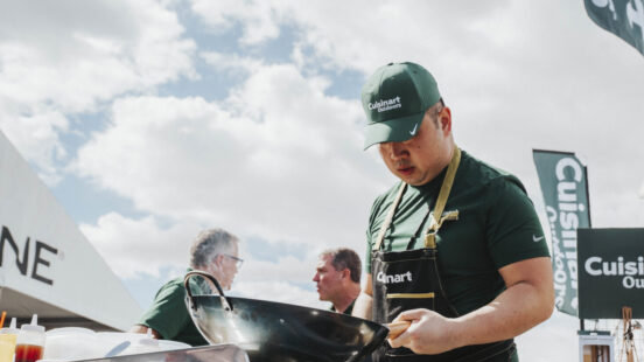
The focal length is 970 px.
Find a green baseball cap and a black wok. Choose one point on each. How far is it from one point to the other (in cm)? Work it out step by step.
Green baseball cap: pixel (397, 102), depth ~ 217.0 cm
Black wok: pixel (282, 332), depth ~ 174.1 cm
Gap across the image ~ 52.9 cm
Depth gap = 217.0 - 174.1 = 42.9 cm
Straight-line distance = sqrt(gap across the image**2 + depth gap**2) = sqrt(52.9**2 + 42.9**2) = 68.1 cm
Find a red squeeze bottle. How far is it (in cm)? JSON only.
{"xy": [29, 345], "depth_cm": 207.3}
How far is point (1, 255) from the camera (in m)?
5.605
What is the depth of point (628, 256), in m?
4.230
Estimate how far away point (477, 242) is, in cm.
221.7
